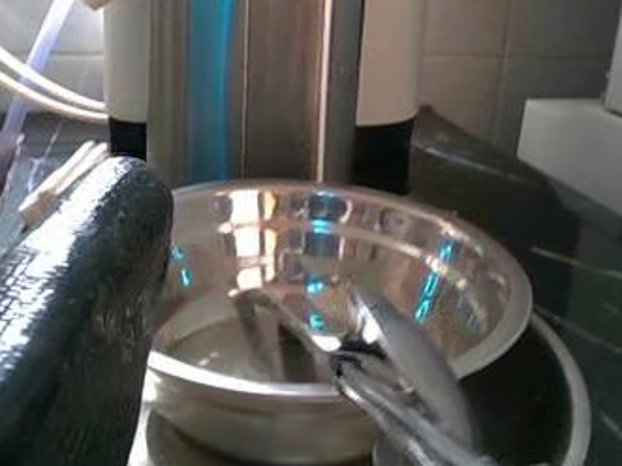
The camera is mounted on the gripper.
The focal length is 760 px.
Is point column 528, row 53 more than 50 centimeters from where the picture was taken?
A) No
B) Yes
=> B
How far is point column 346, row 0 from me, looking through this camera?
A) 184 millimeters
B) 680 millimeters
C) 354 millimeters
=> C
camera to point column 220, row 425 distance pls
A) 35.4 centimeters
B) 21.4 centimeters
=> B
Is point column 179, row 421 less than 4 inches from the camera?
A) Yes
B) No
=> B
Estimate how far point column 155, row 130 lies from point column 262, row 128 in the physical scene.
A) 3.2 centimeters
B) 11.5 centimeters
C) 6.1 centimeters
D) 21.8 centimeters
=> C
